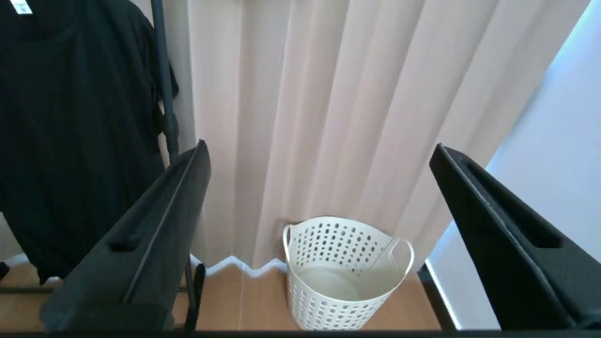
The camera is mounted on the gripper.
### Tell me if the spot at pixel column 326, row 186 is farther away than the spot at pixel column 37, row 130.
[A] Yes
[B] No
A

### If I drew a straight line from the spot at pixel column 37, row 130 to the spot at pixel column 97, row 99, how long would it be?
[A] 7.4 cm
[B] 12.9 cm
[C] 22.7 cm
B

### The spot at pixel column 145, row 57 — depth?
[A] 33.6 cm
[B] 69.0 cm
B

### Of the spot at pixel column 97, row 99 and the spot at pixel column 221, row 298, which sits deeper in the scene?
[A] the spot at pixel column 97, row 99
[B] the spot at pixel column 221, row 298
B

